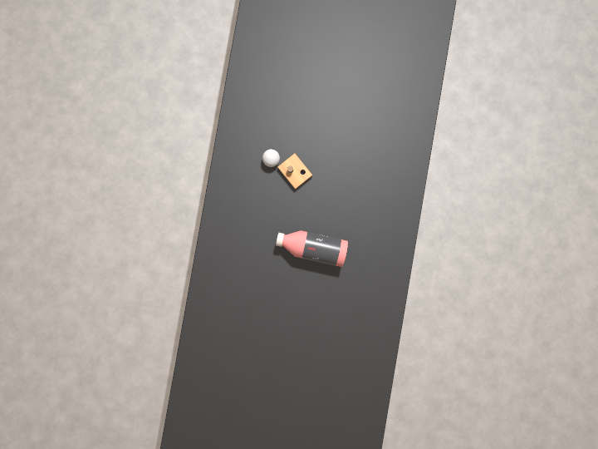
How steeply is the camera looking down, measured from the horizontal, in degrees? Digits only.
89

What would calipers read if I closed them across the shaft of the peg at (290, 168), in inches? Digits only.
0.5

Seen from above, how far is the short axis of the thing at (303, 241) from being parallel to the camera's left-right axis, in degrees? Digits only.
77

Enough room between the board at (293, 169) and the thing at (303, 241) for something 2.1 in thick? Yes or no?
Yes

